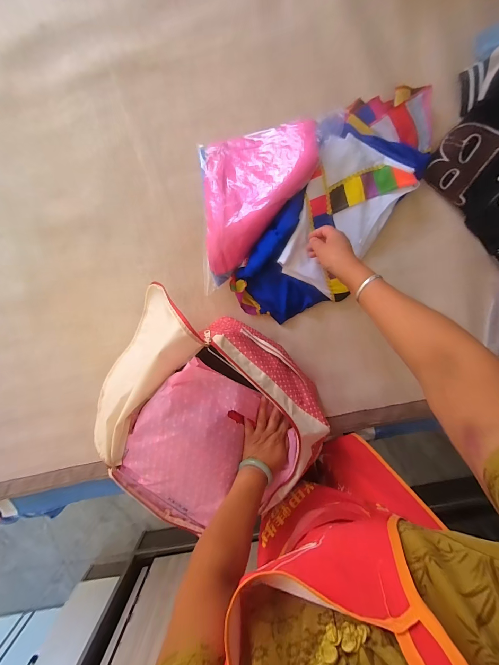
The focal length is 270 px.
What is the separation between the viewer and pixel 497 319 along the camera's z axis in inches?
23.97

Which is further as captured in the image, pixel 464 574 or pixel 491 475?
pixel 491 475

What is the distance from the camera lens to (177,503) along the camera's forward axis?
52.3 centimetres

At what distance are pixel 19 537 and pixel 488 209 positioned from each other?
252.0cm

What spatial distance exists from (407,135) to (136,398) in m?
0.734

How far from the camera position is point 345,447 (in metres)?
0.654

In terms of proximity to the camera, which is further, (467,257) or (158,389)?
(467,257)

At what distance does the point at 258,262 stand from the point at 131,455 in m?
0.453

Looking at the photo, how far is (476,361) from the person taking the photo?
0.284 m

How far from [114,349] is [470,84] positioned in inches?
36.97

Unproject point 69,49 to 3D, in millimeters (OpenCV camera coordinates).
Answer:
(-382, -600, 565)

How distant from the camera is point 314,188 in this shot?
0.540 metres

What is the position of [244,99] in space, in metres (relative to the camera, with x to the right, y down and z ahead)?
(-0.012, -0.494, 0.572)

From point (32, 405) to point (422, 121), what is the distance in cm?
114.3

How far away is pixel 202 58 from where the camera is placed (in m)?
0.565

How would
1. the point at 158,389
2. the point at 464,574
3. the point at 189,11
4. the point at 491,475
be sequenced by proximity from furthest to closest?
the point at 189,11
the point at 158,389
the point at 491,475
the point at 464,574

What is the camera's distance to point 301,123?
0.501 meters

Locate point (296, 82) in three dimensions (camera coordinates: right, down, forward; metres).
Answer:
(0.094, -0.504, 0.546)

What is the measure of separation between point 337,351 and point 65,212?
705 millimetres

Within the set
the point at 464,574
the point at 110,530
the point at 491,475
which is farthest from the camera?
the point at 110,530

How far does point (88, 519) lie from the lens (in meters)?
1.481

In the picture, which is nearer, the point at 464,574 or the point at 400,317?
the point at 464,574

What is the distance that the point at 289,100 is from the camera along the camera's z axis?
21.86 inches
